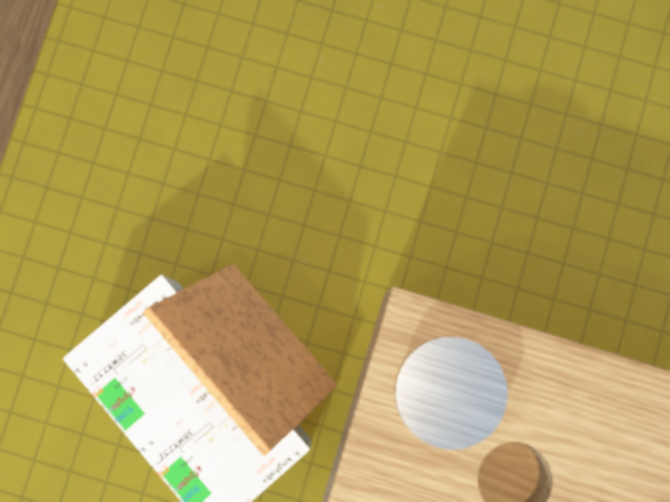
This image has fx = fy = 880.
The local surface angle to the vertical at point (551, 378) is 90 degrees.
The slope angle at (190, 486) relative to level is 0 degrees.
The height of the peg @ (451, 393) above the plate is 1.4 centimeters.
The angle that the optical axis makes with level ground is 84 degrees.
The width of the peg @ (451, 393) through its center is 5.2 centimeters.
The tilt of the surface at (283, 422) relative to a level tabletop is 60 degrees.
